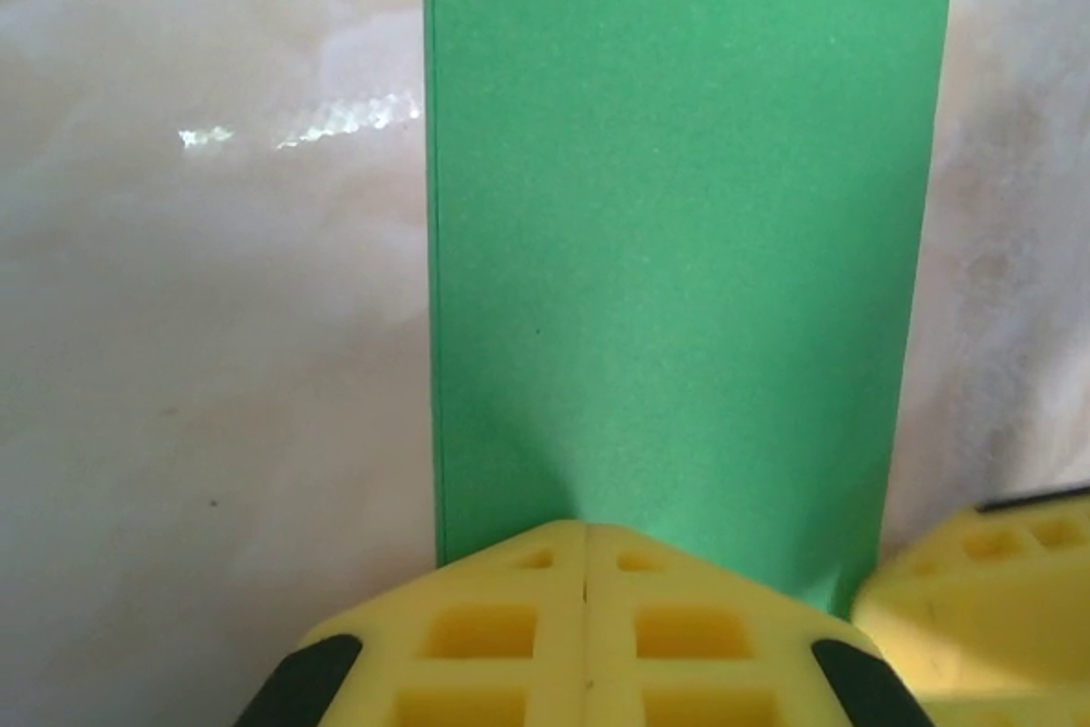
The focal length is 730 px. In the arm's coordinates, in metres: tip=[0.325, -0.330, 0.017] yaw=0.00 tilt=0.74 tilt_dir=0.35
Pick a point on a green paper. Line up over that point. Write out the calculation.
Green paper: at (685, 37)
Spot straight below the gripper: (573, 551)
Gap right in the image ≈ 0.017 m
Gap up in the image ≈ 0.065 m
Image right, in the arm's axes = (cos(yaw), sin(yaw)) = (cos(0.00), sin(0.00)) = (1.000, 0.000)
Image up, in the arm's axes = (-sin(yaw), cos(yaw)) = (0.000, 1.000)
Move = gap right · image right + gap up · image up = 0.017 · (1.000, 0.000) + 0.065 · (0.000, 1.000) = (0.017, 0.065) m
Goal = tip + move = (0.325, -0.330) + (0.017, 0.065) = (0.342, -0.265) m
Distance to move = √(0.017² + 0.065²) = 0.067 m
Lined up already (within 0.02 m)? 0.067 ≥ 0.02, so no
